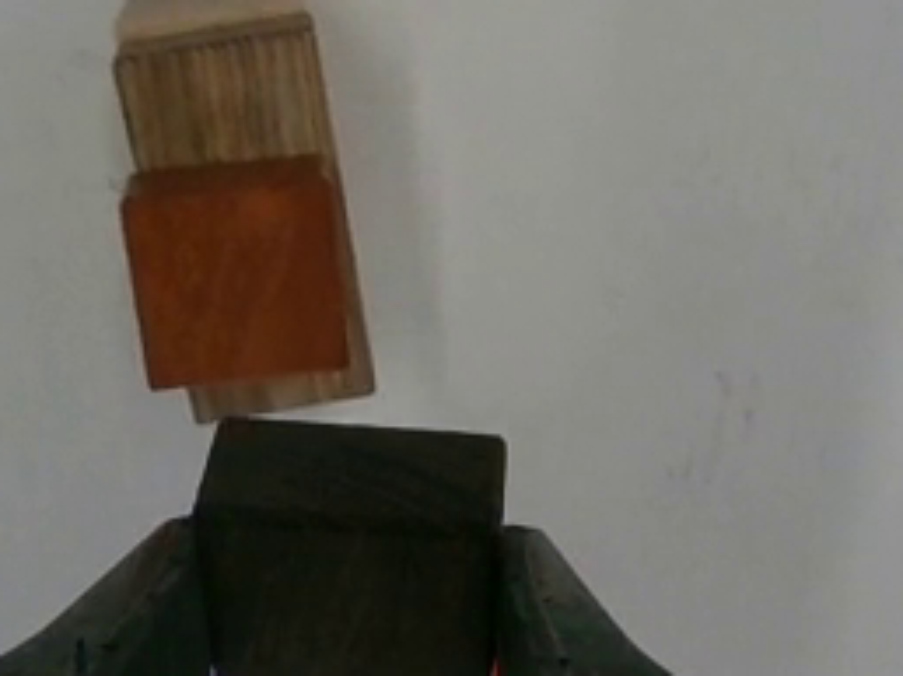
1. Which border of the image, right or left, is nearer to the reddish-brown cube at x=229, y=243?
left
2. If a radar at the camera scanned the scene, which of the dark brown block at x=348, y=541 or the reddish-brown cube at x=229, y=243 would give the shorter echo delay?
the dark brown block
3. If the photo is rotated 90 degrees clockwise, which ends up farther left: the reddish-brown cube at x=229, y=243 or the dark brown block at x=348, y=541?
the dark brown block
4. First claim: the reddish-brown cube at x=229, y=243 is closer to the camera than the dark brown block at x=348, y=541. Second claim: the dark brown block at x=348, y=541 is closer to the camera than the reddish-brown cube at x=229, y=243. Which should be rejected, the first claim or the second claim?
the first claim
